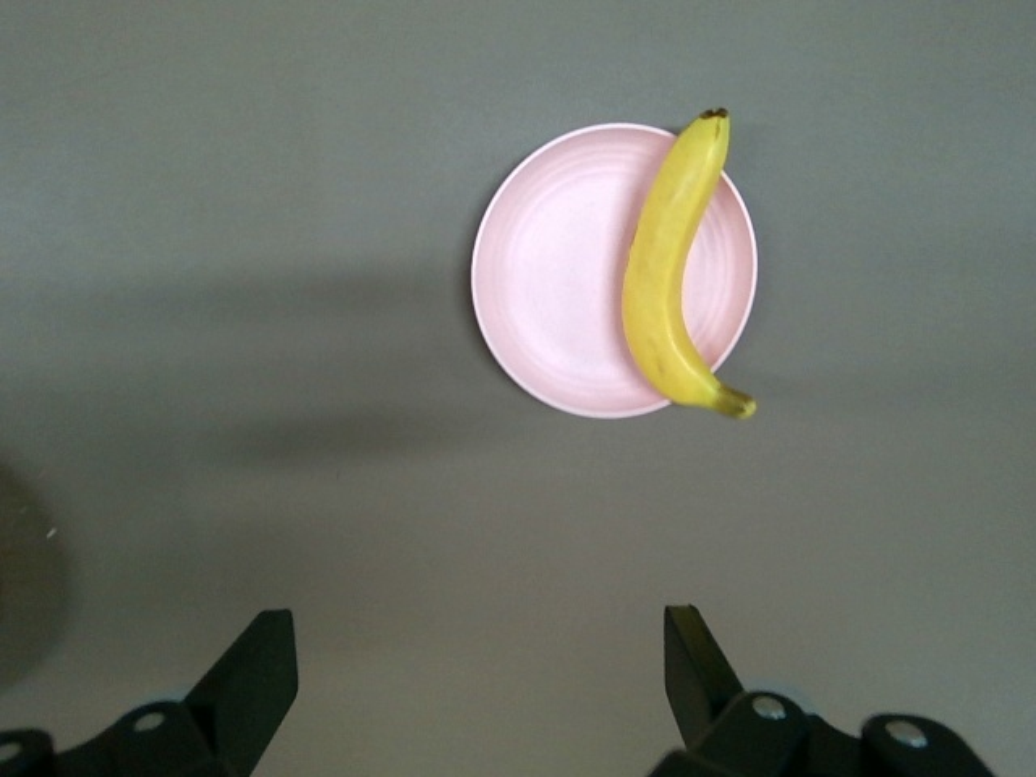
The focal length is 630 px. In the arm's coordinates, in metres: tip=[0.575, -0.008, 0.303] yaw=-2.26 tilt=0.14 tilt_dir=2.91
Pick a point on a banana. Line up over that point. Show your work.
Banana: pixel (667, 356)
Spot straight below the gripper: (475, 372)
Error right in the picture: about 0.128 m
Error up in the picture: about 0.017 m
Picture right, in the arm's axes = (cos(yaw), sin(yaw)) = (cos(-2.26), sin(-2.26)) = (-0.636, -0.772)
Picture up, in the arm's axes = (-sin(yaw), cos(yaw)) = (0.772, -0.636)
Move = error right * picture right + error up * picture up = 0.128 * (-0.636, -0.772) + 0.017 * (0.772, -0.636) = (-0.068, -0.110) m
New position = tip + move = (0.575, -0.008) + (-0.068, -0.110) = (0.507, -0.118) m
Distance to move = sqrt((-0.068)^2 + (-0.110)^2) = 0.129 m
Lined up before the move (within 0.02 m)? 0.129 >= 0.02, so no
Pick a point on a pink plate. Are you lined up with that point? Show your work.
Pink plate: pixel (559, 222)
Spot straight below the gripper: (475, 372)
Error right in the picture: about 0.060 m
Error up in the picture: about 0.105 m
Picture right, in the arm's axes = (cos(yaw), sin(yaw)) = (cos(-2.26), sin(-2.26)) = (-0.636, -0.772)
Picture up, in the arm's axes = (-sin(yaw), cos(yaw)) = (0.772, -0.636)
Move = error right * picture right + error up * picture up = 0.060 * (-0.636, -0.772) + 0.105 * (0.772, -0.636) = (0.043, -0.113) m
New position = tip + move = (0.575, -0.008) + (0.043, -0.113) = (0.618, -0.121) m
Distance to move = sqrt(0.043^2 + (-0.113)^2) = 0.121 m
Lined up (within 0.02 m)? 0.121 >= 0.02, so no
